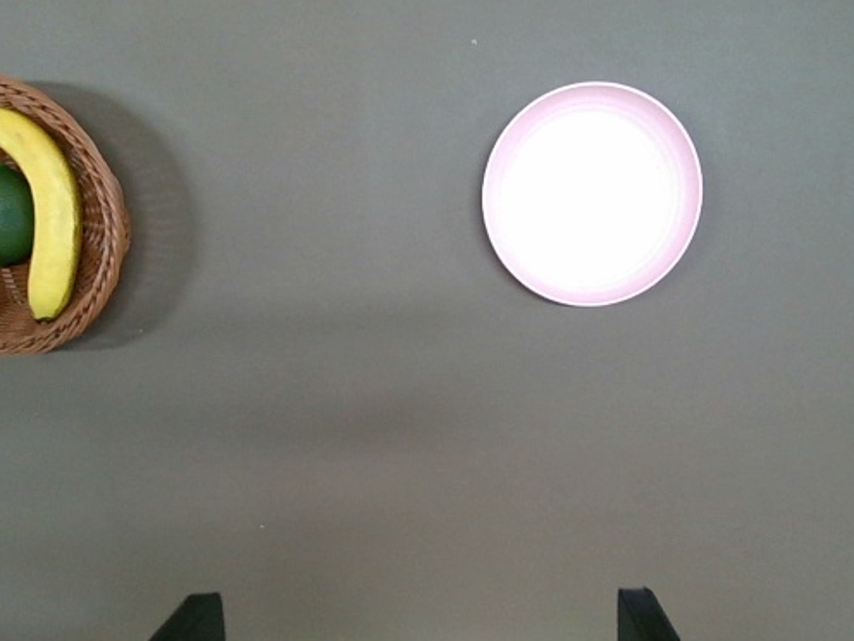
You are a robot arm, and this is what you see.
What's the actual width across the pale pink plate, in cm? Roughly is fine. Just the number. 20
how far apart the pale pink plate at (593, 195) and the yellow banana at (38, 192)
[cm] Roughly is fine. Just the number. 49
